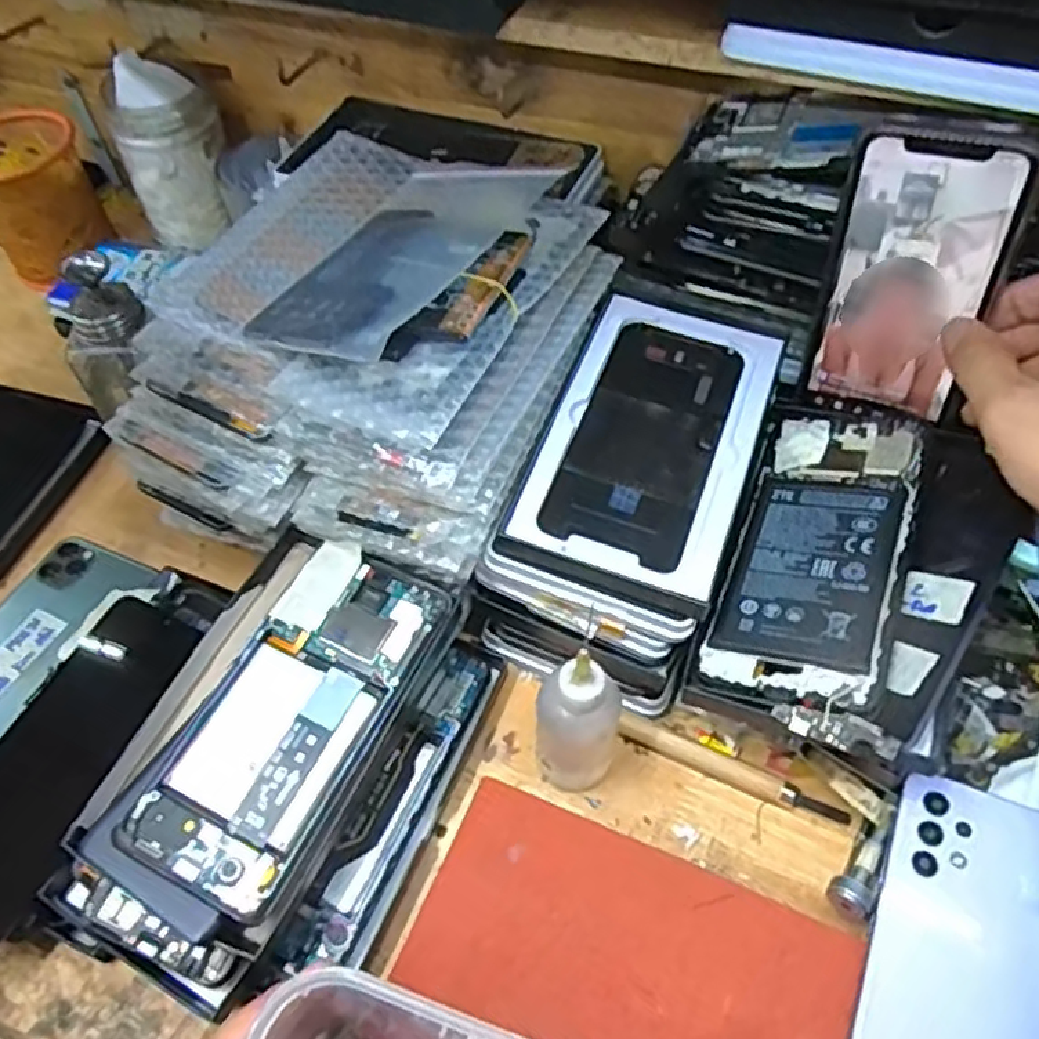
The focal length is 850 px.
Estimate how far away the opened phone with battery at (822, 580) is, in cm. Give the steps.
Edges: (841, 415), (780, 704)
Physical size ≈ 13.8 cm
Apparent size = √((841 - 780)² + (704 - 415)²) = 295 px
Depth = focal length × physical size / apparent size = 850 × 13.8 / 295 = 39.8 cm
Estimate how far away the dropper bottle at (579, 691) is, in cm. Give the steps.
Edges: (593, 614), (593, 787)
Physical size ≈ 7.4 cm
Apparent size = 787 - 614 = 173 px
Depth = focal length × physical size / apparent size = 850 × 7.4 / 173 = 36.4 cm
